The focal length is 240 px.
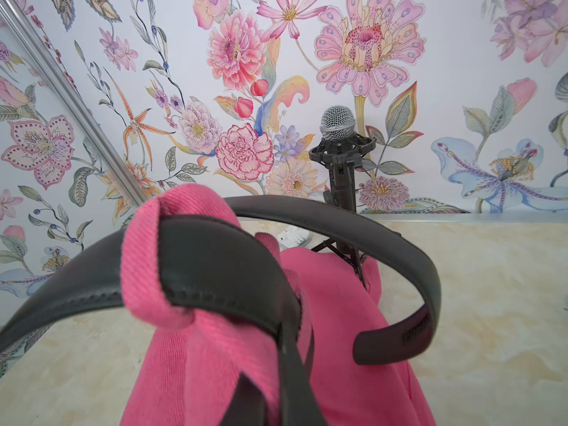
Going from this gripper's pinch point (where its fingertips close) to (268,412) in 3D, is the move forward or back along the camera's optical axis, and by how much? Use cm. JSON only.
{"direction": "back", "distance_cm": 3.4}

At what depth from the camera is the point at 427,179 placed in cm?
44.2

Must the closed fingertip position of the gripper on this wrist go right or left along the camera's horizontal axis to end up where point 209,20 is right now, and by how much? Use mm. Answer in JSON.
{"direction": "left", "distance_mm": 125}

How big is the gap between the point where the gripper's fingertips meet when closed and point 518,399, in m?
0.31

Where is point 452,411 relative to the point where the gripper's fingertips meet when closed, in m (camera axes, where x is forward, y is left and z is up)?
(0.159, -0.173, -0.138)

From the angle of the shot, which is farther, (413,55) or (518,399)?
(413,55)

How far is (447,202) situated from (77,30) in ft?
2.71

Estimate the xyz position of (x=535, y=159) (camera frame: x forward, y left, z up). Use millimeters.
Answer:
(377, -378, 76)

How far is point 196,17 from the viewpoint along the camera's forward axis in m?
0.40

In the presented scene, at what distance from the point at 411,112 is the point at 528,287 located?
26.9 cm

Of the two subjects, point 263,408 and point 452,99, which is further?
point 452,99

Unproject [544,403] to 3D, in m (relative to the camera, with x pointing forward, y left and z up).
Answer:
(0.246, -0.245, -0.168)

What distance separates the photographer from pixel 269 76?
0.42m

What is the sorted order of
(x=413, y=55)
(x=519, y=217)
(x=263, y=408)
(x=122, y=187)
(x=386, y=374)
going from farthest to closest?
(x=122, y=187)
(x=519, y=217)
(x=413, y=55)
(x=386, y=374)
(x=263, y=408)

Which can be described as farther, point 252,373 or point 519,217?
point 519,217

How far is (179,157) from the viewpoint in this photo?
611mm

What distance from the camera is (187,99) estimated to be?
1.632 feet

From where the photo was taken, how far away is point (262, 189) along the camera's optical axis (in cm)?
57.6

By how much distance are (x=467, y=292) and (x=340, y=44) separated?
0.38 m

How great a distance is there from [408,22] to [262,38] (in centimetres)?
21.6

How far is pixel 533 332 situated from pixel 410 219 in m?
0.21

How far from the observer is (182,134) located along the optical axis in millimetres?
559

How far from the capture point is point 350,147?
0.34m

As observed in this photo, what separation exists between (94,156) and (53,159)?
97 mm

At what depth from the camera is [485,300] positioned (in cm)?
32.6

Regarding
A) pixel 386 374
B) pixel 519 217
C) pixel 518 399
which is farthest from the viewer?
pixel 519 217

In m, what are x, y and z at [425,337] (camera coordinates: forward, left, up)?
(0.146, -0.082, -0.067)
